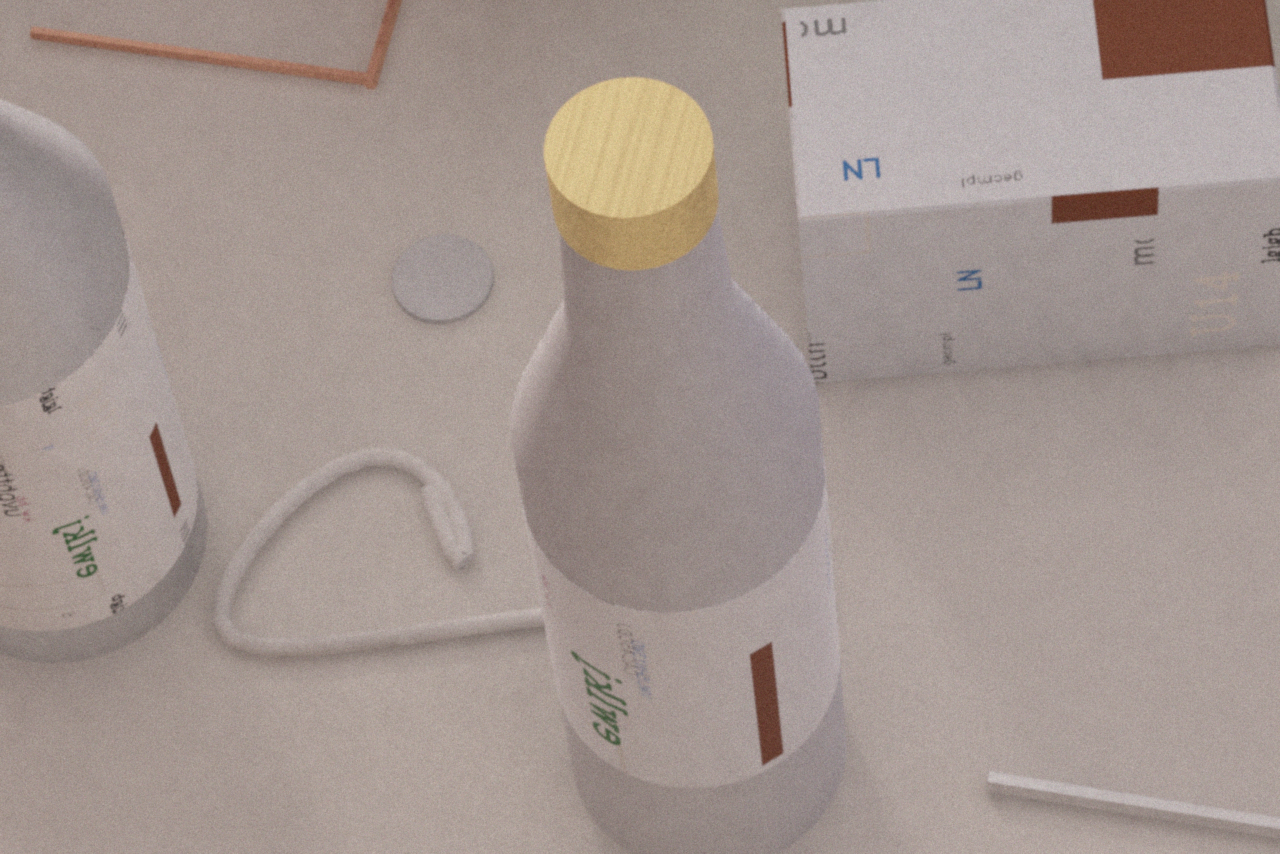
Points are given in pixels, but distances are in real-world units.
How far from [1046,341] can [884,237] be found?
5.9 cm

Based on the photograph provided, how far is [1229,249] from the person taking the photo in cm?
106.7

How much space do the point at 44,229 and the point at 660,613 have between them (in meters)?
0.15

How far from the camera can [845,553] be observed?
108.3cm

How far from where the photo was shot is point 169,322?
1.13 metres

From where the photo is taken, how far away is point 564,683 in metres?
1.00

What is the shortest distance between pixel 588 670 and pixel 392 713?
10.0cm

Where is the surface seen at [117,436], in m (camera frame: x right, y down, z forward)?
(-0.109, 0.002, 1.024)

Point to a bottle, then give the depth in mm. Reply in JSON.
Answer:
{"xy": [675, 501], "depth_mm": 920}

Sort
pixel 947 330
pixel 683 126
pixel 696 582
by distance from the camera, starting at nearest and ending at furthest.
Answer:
pixel 683 126
pixel 696 582
pixel 947 330

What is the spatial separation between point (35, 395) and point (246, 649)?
109 mm

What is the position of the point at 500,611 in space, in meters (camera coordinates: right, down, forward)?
(-0.031, 0.041, 1.082)

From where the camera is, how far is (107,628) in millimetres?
1076

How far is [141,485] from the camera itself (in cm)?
104.5

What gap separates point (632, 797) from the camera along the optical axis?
3.358ft

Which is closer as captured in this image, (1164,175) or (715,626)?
(715,626)

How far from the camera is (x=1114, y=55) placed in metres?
1.06

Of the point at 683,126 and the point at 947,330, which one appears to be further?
the point at 947,330
